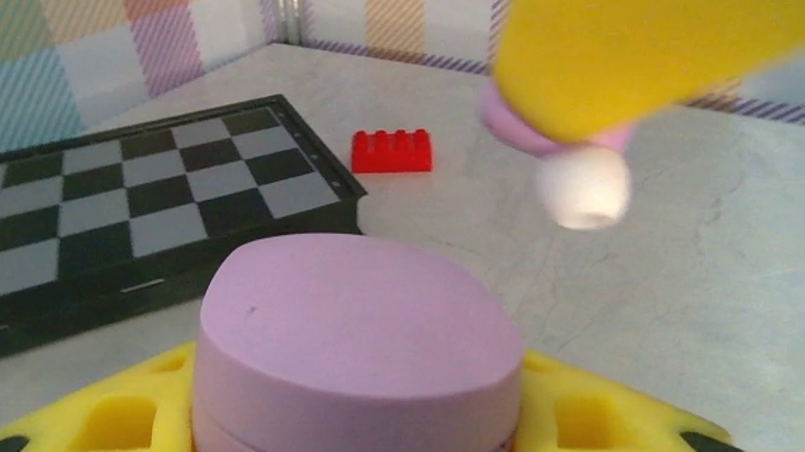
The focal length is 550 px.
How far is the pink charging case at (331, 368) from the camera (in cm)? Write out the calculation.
Real size ~ 3.4 cm
Edge pixels: (194, 368), (520, 368)
Size in pixels = 520 - 194 = 326 px
Depth = focal length * real size / size in pixels = 550 * 3.4 / 326 = 5.7 cm
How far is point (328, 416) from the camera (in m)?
0.05
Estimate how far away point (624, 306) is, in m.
0.30
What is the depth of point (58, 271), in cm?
29.1
